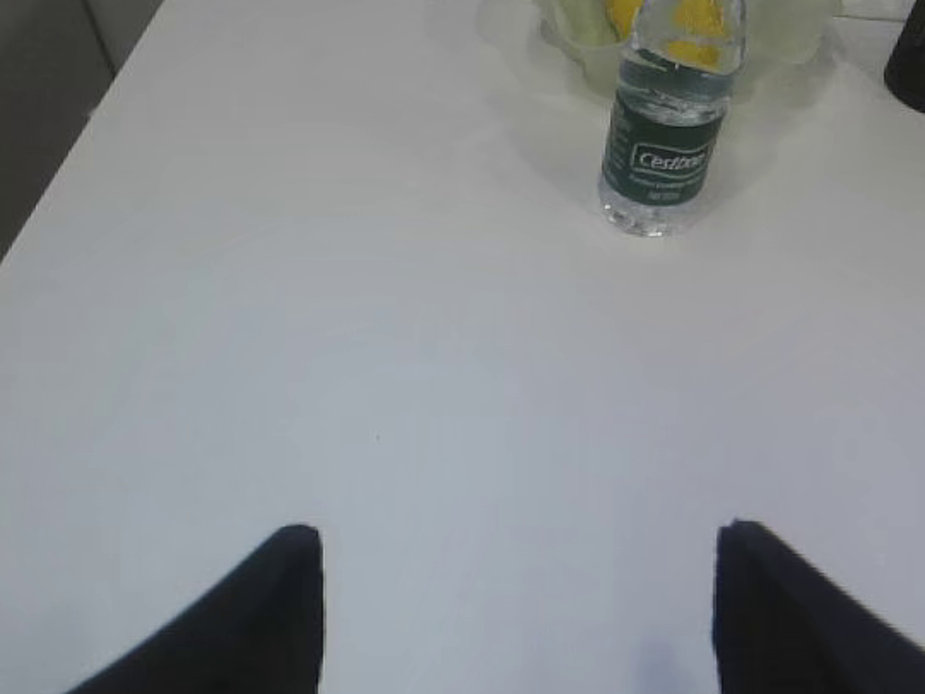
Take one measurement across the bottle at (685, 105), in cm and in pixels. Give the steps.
Actual span: about 5.6 cm
Opposite edges: (618, 85), (722, 117)
Apparent span = sqrt((722 - 618)^2 + (117 - 85)^2) = 109 px
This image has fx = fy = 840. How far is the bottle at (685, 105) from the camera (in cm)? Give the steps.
Distance = focal length * actual span / apparent span = 840 * 5.6 / 109 = 43.2 cm
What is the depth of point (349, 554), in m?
0.362
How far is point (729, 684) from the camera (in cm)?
11.2
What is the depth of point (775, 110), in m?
0.573
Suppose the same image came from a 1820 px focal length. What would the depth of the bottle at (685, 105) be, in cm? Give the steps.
Distance = focal length * actual span / apparent span = 1820 * 5.6 / 109 = 93.5 cm
